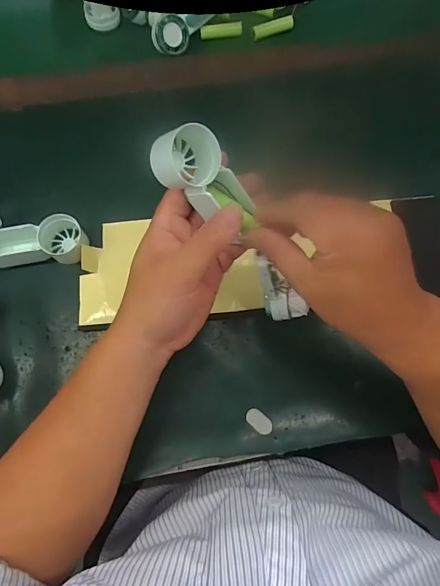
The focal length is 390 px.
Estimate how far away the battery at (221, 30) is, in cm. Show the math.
Endpoints: (200, 33), (242, 28)
Physical span ≈ 5.1 cm
Apparent span = √((242 - 200)² + (33 - 28)²) = 42 px
Depth = focal length × physical span / apparent span = 390 × 5.1 / 42 = 47.4 cm
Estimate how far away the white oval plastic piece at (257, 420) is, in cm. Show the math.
Endpoints: (247, 410), (271, 433)
Physical span ≈ 2.9 cm
Apparent span = √((271 - 247)² + (433 - 410)²) = 33 px
Depth = focal length × physical span / apparent span = 390 × 2.9 / 33 = 34.3 cm
